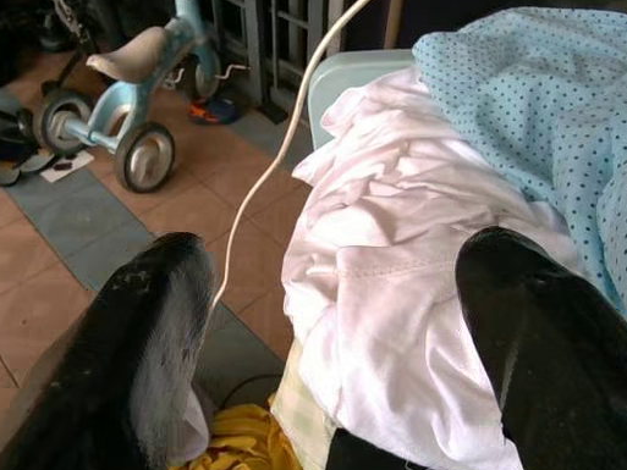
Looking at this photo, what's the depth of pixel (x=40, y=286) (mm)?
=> about 981 millimeters
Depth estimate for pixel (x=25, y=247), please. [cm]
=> about 103.9 centimeters
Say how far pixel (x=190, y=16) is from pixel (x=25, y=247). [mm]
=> about 665 millimeters
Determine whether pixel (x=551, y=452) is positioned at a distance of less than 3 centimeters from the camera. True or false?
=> false
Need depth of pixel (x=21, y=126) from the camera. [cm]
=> about 117.5 centimeters
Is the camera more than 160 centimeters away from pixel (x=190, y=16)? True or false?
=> false
